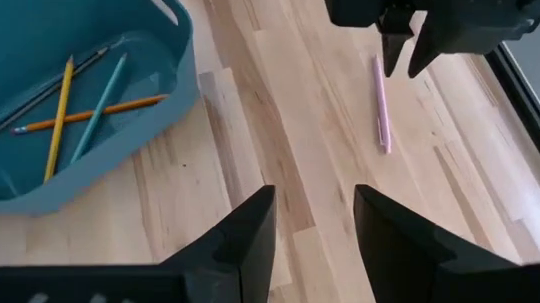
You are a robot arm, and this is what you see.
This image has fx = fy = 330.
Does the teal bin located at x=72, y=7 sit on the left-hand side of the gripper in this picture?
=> Yes
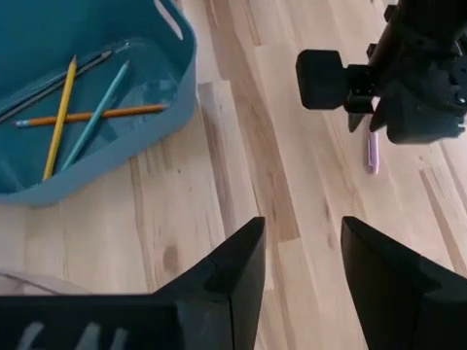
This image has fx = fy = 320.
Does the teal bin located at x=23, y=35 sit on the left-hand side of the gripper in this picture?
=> Yes
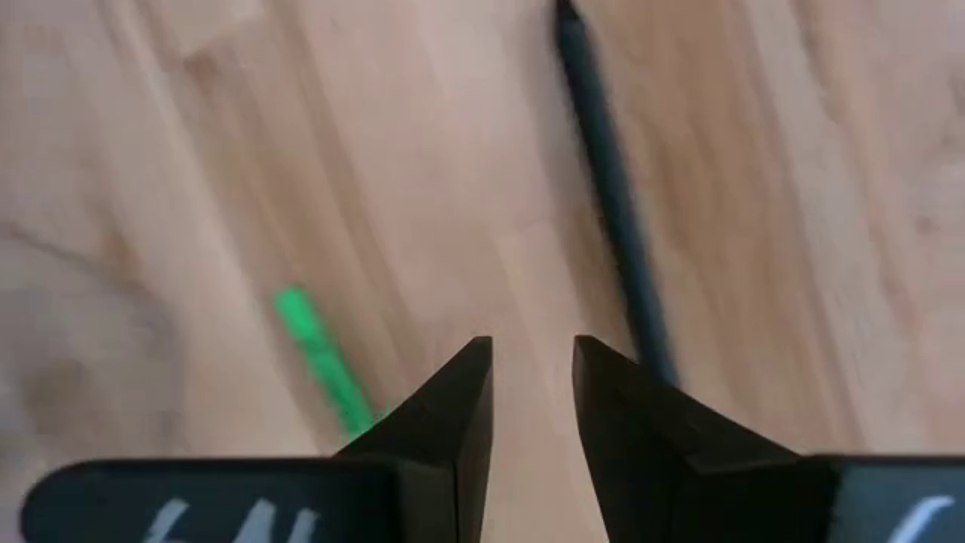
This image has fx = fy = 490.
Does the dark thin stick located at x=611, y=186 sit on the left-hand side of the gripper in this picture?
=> No
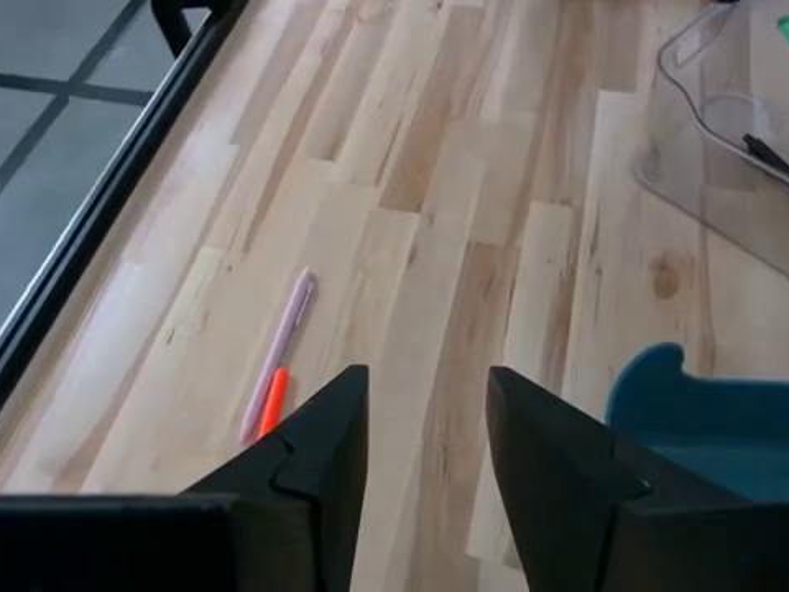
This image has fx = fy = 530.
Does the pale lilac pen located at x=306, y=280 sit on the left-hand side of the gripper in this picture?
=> Yes
